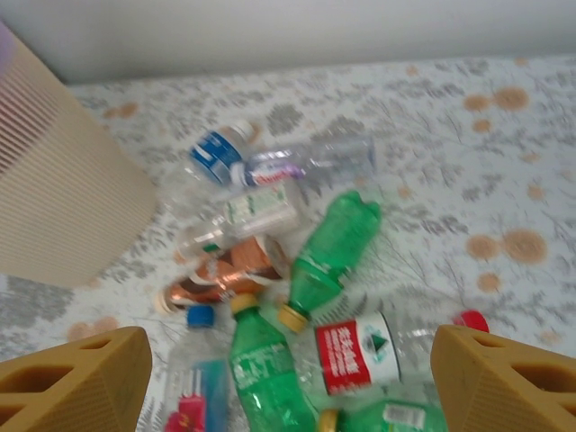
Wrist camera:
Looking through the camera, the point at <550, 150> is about 15.9 in away.
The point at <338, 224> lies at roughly 14.8 in from the camera.
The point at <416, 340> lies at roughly 14.0 in from the camera.
